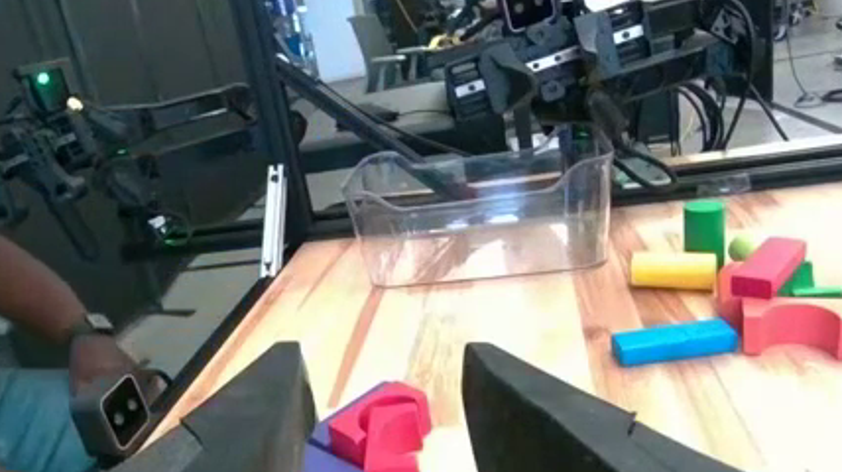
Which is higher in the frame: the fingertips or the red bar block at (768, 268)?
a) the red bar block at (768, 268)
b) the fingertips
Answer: a
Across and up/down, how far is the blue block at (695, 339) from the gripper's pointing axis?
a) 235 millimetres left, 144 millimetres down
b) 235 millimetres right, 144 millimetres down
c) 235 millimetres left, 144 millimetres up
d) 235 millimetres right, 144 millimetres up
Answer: b
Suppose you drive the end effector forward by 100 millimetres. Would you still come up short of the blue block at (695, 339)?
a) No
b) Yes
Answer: b
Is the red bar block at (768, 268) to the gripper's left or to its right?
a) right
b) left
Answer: a
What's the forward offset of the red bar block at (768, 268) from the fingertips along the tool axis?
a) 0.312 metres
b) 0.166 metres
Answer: a
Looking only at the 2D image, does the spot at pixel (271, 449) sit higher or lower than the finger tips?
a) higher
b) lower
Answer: b
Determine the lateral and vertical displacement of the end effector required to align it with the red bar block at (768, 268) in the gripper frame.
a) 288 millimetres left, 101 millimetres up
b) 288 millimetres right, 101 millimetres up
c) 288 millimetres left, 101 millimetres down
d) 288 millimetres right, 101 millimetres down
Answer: d
